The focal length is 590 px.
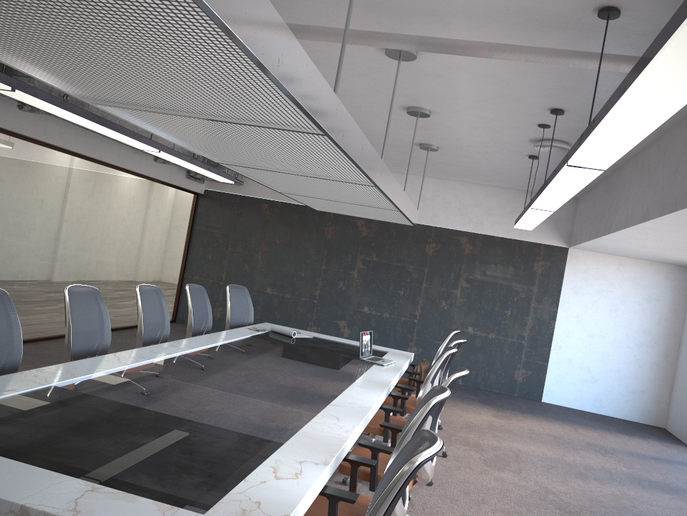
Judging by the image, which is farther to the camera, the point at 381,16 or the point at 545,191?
the point at 545,191

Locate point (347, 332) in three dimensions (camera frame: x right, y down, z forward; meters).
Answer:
(0.06, 1.29, 10.39)

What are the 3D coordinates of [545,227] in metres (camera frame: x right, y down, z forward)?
(3.33, -0.50, 9.78)

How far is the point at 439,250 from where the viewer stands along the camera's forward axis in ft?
33.2

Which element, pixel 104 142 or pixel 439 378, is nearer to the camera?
pixel 439 378

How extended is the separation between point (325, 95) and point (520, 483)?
4.19m

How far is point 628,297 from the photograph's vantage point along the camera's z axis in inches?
373

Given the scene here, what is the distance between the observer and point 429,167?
928 cm

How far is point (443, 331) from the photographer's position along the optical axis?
10.1m

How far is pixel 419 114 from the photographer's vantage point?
6109mm

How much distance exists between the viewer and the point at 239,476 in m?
2.47

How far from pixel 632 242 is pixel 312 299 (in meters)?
5.28

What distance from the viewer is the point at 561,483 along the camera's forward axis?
559 cm

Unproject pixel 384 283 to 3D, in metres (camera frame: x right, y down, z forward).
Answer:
(0.71, 0.43, 10.29)

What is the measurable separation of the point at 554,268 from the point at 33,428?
8.62m

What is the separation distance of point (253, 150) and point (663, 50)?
8.98ft

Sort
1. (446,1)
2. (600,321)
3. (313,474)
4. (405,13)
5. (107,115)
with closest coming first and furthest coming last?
(313,474) → (446,1) → (405,13) → (107,115) → (600,321)

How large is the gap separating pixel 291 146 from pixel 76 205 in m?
5.34

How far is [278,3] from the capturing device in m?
4.07

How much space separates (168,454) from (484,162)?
21.4ft

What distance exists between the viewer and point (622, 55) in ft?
11.6

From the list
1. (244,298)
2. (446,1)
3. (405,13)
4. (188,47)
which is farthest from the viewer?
(244,298)

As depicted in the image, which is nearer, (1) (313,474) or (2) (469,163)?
(1) (313,474)
